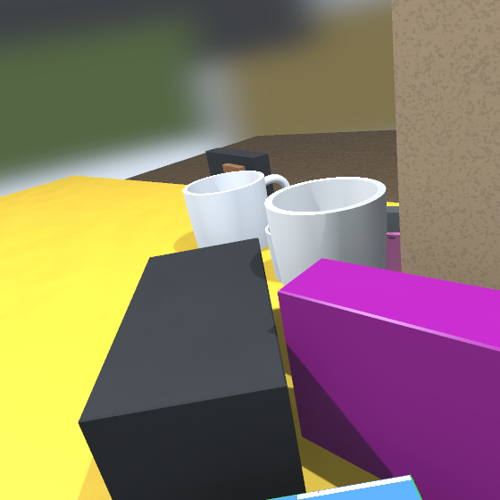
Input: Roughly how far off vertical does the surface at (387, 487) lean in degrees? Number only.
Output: 90
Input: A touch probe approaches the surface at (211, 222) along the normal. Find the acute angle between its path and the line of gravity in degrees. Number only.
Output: 89
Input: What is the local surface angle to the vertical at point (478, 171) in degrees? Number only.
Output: 0
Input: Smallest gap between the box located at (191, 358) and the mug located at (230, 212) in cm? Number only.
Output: 12.0
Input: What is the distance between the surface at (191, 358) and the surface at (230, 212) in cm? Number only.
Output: 25.5
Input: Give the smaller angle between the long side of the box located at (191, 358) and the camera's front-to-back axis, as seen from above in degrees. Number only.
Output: 1
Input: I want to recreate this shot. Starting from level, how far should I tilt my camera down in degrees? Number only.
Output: 23
